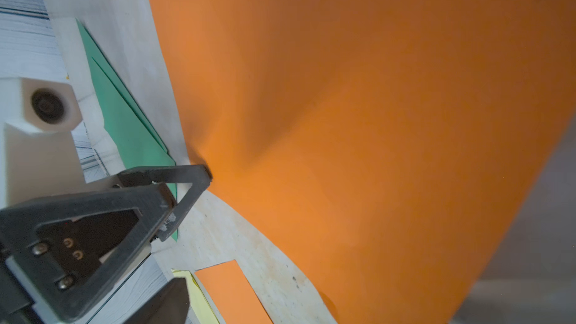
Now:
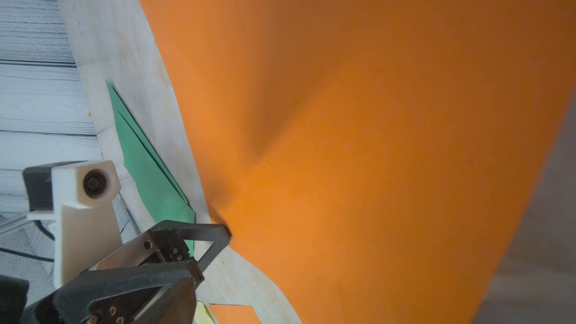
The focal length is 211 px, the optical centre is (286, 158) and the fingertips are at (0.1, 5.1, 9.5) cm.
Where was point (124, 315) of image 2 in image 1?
[83, 250]
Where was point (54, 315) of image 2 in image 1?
out of view
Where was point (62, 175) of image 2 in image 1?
[4, 87]
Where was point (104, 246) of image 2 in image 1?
[62, 184]
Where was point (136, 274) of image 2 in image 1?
[95, 195]
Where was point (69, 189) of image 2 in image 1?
[13, 104]
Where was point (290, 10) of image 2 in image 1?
out of view
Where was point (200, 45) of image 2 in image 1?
out of view
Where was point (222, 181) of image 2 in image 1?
[202, 113]
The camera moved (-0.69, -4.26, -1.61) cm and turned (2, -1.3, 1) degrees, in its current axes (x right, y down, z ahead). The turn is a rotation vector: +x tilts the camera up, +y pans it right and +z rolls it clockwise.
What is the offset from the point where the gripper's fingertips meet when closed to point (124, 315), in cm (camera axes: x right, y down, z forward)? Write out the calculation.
Same point in image 1: (83, 250)
Lens distortion: small, but non-square pixels can throw off triangulation
Depth by eye ≈ 13.1 cm
Right of the camera ≈ -10.1 cm
Down from the camera ≈ 9.1 cm
Offset = (right, down, depth) − fingertips = (-10.1, 9.1, 13.1) − (0.1, 5.1, 9.5) = (-10.2, 4.0, 3.6) cm
Is that point where the fingertips would close? no
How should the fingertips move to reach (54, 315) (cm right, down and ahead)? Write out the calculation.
Same point in image 1: out of view, so can't triangulate
Depth by eye ≈ 12.1 cm
Right of the camera ≈ -13.4 cm
Down from the camera ≈ 8.4 cm
Offset = (right, down, depth) − fingertips = (-13.4, 8.4, 12.1) − (0.1, 5.1, 9.5) = (-13.5, 3.3, 2.6) cm
Is that point where the fingertips would close? no
